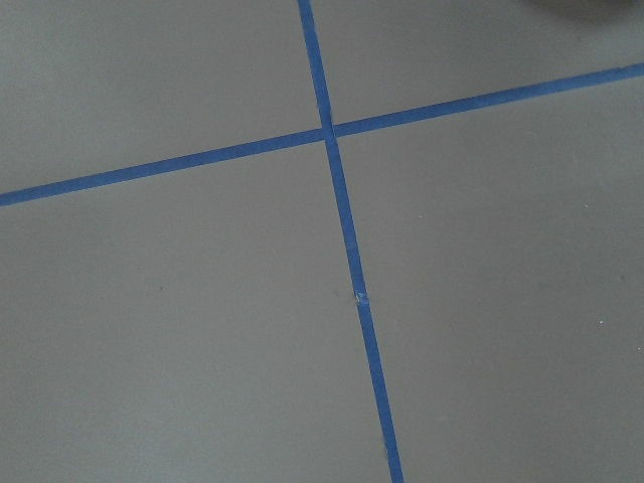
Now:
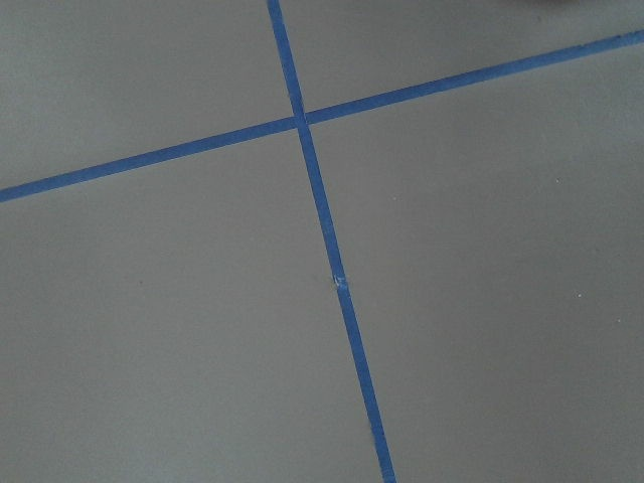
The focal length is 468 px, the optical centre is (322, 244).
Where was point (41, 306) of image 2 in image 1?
[61, 308]
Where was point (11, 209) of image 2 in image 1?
[33, 210]
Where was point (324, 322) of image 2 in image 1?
[343, 337]
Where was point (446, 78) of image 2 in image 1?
[479, 96]
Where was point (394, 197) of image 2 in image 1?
[420, 215]
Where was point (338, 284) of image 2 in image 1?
[359, 299]
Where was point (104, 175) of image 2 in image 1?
[127, 180]
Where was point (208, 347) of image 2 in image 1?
[226, 356]
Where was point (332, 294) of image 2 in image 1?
[352, 309]
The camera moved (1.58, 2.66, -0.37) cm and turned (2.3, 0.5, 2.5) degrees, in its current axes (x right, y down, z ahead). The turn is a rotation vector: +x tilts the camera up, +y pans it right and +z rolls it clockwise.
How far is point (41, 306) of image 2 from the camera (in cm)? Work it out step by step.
Match in image 1: (61, 308)
Lens distortion: small
With the camera's turn undone = (61, 308) rotated by (-2.3, -0.5, -2.5) degrees = (57, 339)
Parallax in y = 339 - 306 = 33 px
Pixels from centre = 339 - 244 = 95 px
Depth = (focal length · move down - pixels from centre · move ahead) / parallax = (468 · 2.66 - 95 · (-0.37)) / 33 = (1244.88 - (-35.15)) / 33 = 1280.03 / 33 = 38.8 cm
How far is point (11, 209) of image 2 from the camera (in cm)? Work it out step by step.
Match in image 1: (33, 210)
Lens distortion: small
With the camera's turn undone = (33, 210) rotated by (-2.3, -0.5, -2.5) degrees = (27, 241)
Parallax in y = 241 - 209 = 32 px
Pixels from centre = 241 - 244 = -3 px
Depth = (focal length · move down - pixels from centre · move ahead) / parallax = (468 · 2.66 - (-3) · (-0.37)) / 32 = (1244.88 - 1.11) / 32 = 1243.77 / 32 = 38.9 cm
